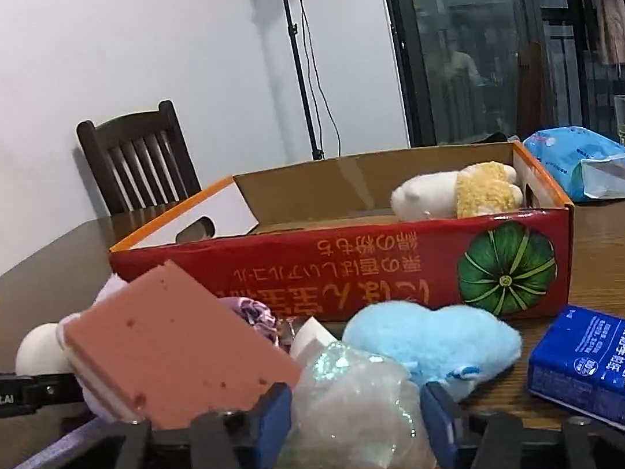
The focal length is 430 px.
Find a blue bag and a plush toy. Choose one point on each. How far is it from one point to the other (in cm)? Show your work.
Blue bag: at (594, 167), depth ≈ 38.0 cm
Plush toy: at (457, 345), depth ≈ 18.4 cm
Offset in the image plane ≈ 25.1 cm
Depth offset = 38.0 - 18.4 = 19.6 cm
Total distance = √(offset in the image plane² + depth offset²) = √(25.1² + 19.6²) = 31.8 cm
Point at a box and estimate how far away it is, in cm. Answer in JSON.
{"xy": [309, 238], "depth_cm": 24.6}
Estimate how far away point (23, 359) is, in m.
0.197
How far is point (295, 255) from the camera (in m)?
0.254
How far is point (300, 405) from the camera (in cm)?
13.4
